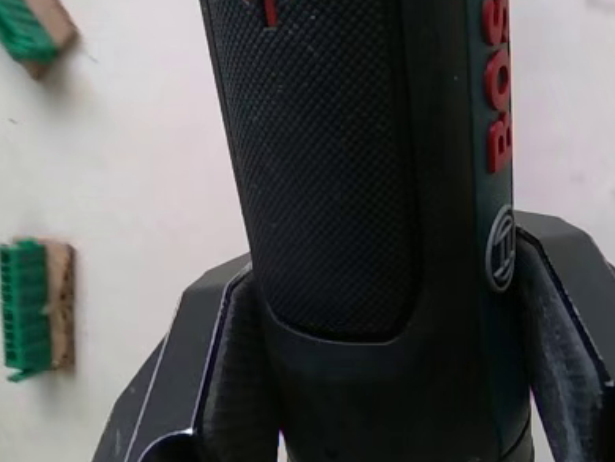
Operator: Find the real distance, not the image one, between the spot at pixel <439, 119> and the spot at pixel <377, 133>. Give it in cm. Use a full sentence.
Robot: As the crow flies, the spot at pixel <439, 119> to the spot at pixel <377, 133> is 0.7 centimetres.
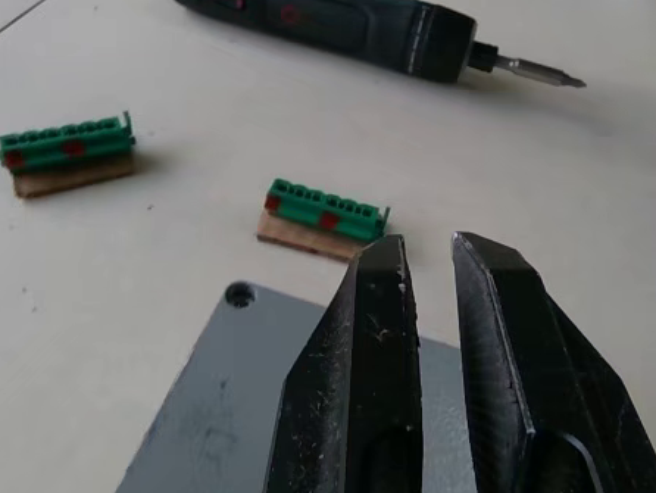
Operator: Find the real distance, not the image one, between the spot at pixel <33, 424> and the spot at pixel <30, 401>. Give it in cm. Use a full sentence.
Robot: As the crow flies, the spot at pixel <33, 424> to the spot at pixel <30, 401> is 0.8 centimetres.
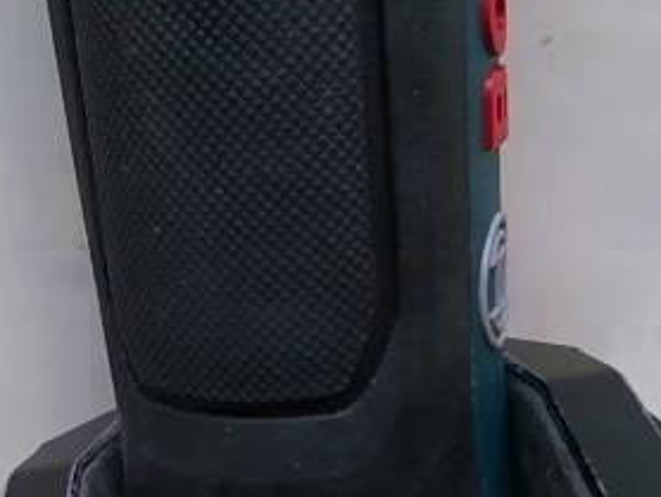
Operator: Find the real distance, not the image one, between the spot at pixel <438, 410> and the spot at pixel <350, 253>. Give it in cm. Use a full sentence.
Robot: As the crow flies, the spot at pixel <438, 410> to the spot at pixel <350, 253> is 1.4 centimetres.
